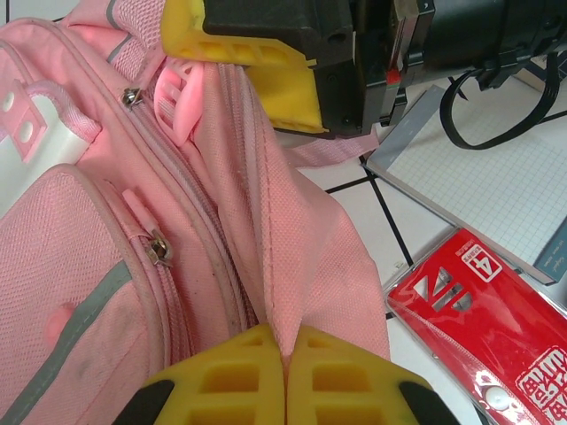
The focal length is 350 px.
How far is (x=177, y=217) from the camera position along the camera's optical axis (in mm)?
166

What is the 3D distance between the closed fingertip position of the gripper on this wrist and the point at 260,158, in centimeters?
5.2

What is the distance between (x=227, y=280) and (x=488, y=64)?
0.143m

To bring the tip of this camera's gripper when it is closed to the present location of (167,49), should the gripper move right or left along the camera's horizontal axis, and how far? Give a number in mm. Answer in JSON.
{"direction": "left", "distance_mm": 44}

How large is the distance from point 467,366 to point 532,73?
0.774 feet

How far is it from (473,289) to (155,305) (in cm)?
19.4

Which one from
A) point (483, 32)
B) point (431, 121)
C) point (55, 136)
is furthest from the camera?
point (431, 121)

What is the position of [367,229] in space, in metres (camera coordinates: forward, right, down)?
(0.258, 0.063, 0.011)

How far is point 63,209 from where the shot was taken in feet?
0.571

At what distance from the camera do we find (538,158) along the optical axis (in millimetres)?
251

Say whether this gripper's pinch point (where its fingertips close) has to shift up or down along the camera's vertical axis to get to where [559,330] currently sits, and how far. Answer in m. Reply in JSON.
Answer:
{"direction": "down", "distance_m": 0.037}

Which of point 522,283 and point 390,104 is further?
point 522,283

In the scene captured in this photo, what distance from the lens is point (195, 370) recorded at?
0.223 ft

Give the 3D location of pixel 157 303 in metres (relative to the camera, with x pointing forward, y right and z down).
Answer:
(0.152, -0.054, 0.039)

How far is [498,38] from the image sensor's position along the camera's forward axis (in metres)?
0.135

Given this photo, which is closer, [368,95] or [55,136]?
[368,95]

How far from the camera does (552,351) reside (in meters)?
0.206

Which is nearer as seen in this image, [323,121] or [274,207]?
[274,207]

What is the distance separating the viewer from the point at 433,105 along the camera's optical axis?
277 mm

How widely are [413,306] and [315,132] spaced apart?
129 mm

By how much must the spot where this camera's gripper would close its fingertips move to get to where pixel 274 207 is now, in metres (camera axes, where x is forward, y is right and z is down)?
(0.003, -0.003, -0.036)

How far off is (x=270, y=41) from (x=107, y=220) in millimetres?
111

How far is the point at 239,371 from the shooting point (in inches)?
2.83

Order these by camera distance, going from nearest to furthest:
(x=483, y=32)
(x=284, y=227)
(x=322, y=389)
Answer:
1. (x=322, y=389)
2. (x=284, y=227)
3. (x=483, y=32)

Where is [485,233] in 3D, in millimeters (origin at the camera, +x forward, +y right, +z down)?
(235, 137, 13)

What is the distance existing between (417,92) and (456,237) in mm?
129

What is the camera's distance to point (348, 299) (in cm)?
12.2
